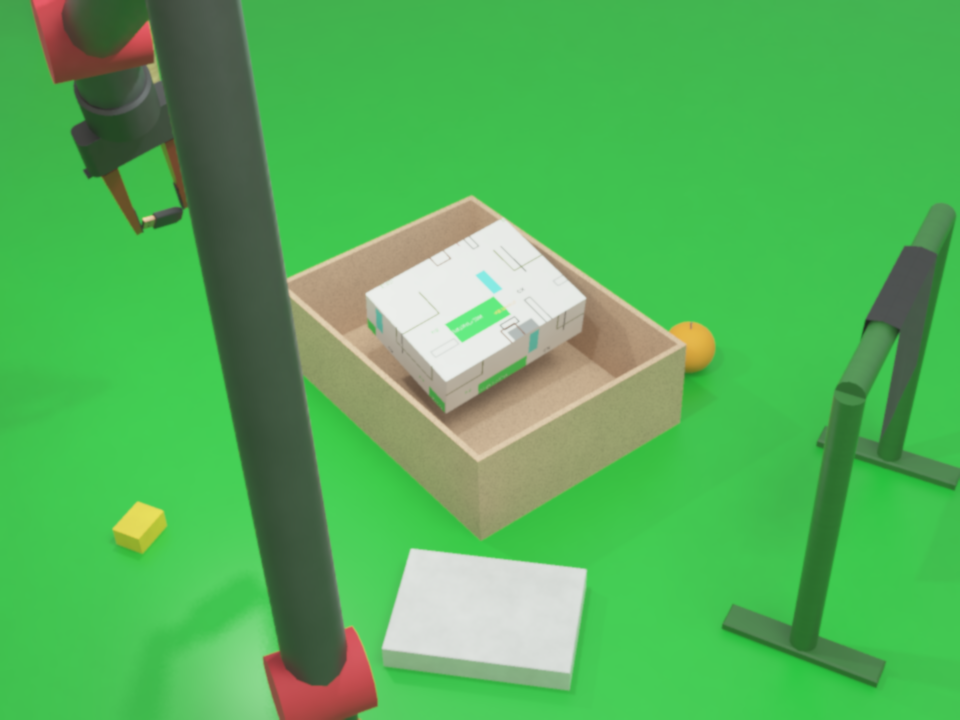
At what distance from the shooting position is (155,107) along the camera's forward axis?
1214mm

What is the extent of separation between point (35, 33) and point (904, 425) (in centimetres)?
170.0

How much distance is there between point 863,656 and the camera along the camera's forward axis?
138.5cm

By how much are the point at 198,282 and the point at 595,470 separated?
0.642 m

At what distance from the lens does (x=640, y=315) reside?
163.5cm

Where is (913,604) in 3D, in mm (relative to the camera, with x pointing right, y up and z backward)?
(447, -252, -1448)

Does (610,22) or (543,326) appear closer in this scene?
(543,326)

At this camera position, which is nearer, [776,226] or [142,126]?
[142,126]

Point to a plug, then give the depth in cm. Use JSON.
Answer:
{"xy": [163, 218], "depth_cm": 139.0}

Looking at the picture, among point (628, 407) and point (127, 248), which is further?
point (127, 248)

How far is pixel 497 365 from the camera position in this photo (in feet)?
5.282

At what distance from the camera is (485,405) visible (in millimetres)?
1697

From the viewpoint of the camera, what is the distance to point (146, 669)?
1.411m

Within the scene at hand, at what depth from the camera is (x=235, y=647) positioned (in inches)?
56.26

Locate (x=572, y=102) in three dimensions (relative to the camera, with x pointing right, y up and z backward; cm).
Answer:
(14.9, 41.4, -225.6)

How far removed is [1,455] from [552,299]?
0.675m

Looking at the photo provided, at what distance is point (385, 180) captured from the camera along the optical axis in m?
2.093

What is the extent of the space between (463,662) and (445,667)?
22mm
